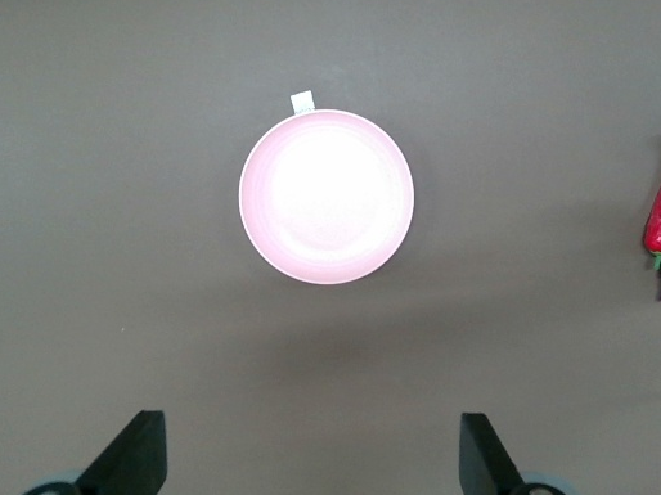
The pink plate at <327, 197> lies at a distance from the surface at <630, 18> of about 0.401 metres.
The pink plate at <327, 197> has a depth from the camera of 0.584 metres.
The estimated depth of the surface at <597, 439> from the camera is 0.626 metres.
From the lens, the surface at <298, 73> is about 0.567 metres away.
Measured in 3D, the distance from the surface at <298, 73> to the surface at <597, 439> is 0.585 metres.
